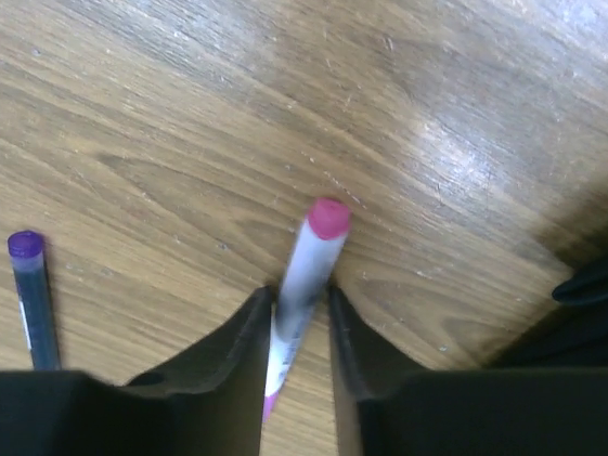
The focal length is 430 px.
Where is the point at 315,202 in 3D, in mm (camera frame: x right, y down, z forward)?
(4, -8, 128)

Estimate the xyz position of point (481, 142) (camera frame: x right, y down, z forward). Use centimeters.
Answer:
(4.7, -2.3, 11.1)

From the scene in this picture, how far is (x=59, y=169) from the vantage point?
0.132 meters

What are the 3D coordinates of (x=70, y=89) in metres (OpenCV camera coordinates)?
(-0.063, -0.037, 0.117)

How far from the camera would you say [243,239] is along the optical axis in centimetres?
14.0

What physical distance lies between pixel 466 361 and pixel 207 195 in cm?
11.5

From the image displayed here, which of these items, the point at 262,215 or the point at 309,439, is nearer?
the point at 262,215

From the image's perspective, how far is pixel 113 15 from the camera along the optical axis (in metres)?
0.105

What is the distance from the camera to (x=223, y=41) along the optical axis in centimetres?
10.5

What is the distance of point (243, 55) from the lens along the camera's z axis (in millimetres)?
106

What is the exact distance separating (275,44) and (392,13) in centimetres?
2.8

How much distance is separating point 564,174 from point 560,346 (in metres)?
0.056

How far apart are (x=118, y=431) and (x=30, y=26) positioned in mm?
108

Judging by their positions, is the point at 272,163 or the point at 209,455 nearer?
the point at 209,455

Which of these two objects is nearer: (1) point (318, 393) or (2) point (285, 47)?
(2) point (285, 47)

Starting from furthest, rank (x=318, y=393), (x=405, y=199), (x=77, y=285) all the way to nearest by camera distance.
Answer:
(x=318, y=393) > (x=77, y=285) > (x=405, y=199)

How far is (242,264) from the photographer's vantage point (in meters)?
0.146

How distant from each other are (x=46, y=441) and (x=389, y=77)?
99mm

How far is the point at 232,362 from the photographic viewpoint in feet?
0.280

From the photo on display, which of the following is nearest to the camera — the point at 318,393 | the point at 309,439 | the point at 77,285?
the point at 77,285

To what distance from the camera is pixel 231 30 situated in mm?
103

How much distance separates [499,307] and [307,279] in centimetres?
6.7

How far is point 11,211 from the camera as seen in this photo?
145 mm
